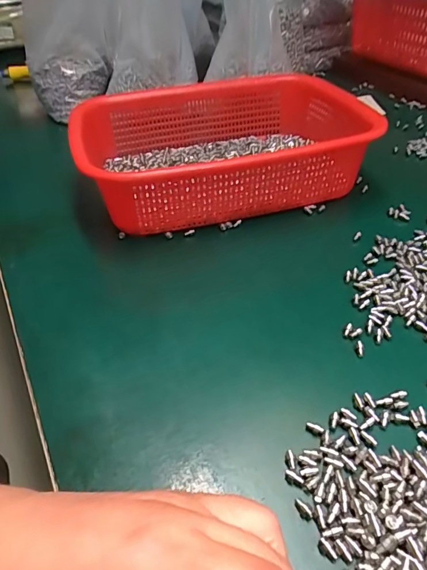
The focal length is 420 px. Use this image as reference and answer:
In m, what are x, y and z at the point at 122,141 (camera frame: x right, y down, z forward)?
(-0.106, -0.167, 0.487)

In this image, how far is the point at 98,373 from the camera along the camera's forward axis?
451mm

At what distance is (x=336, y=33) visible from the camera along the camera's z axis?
717 millimetres

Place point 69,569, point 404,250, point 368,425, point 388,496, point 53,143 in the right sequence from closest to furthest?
point 69,569, point 388,496, point 368,425, point 404,250, point 53,143

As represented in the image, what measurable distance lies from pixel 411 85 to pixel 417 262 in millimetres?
407

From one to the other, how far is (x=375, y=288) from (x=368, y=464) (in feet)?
0.467

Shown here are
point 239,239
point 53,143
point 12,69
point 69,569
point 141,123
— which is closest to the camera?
point 69,569

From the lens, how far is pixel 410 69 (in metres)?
0.608

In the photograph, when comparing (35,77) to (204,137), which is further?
(35,77)

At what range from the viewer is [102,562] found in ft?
0.461

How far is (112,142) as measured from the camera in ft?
1.562

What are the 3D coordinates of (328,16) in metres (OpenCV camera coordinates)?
(0.189, -0.441, 0.687)

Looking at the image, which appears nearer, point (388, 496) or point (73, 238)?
point (388, 496)

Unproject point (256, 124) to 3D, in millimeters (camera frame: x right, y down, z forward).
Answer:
(55, -201, 524)

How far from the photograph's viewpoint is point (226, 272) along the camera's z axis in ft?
1.328

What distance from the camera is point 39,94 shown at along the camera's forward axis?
2.065 feet

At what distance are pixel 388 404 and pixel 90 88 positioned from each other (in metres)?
0.591

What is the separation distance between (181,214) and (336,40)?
55.5cm

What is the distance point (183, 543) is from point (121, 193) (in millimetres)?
266

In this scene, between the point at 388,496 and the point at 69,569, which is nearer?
the point at 69,569

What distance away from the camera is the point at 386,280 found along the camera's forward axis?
0.324 m

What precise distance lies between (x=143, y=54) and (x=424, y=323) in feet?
1.656

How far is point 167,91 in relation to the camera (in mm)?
491
